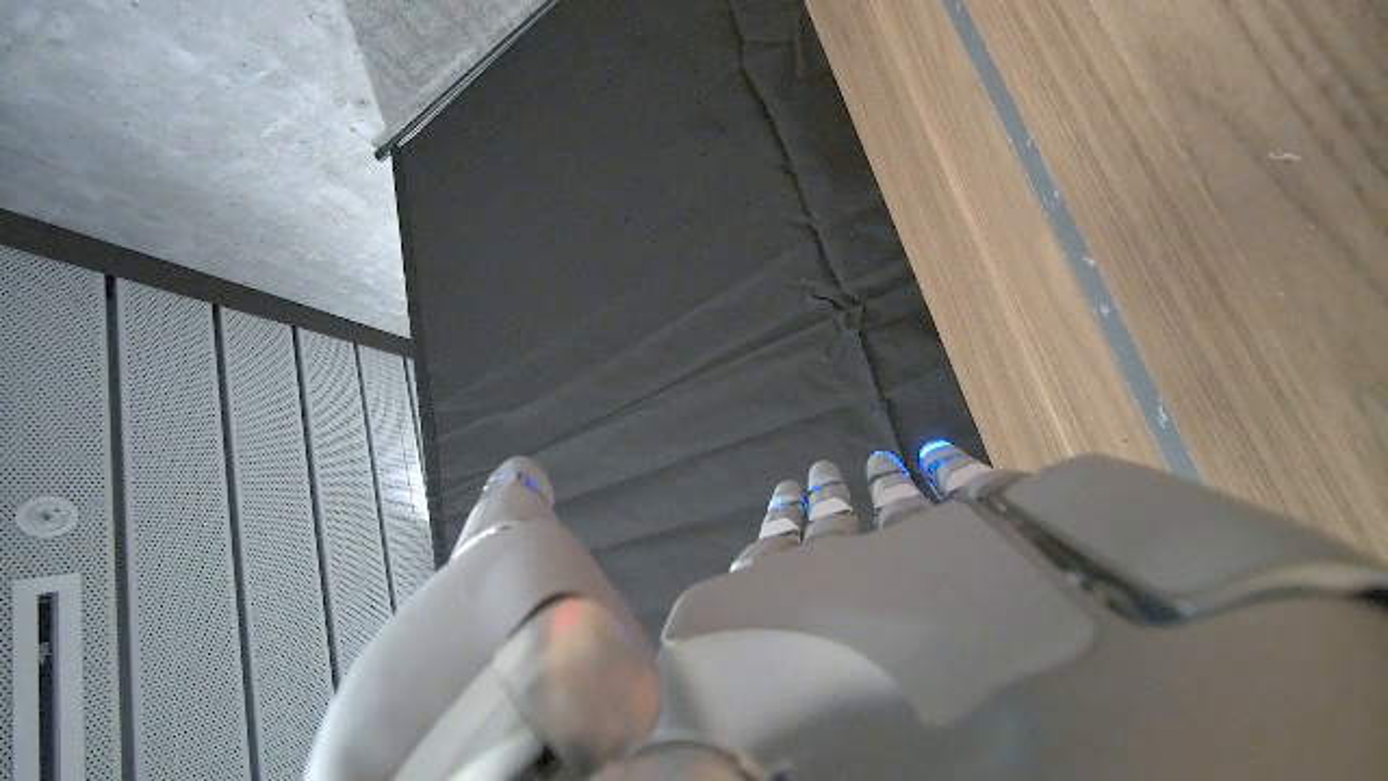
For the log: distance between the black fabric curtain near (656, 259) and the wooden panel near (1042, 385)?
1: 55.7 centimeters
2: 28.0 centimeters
1
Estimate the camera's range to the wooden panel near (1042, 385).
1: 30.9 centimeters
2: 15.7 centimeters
1
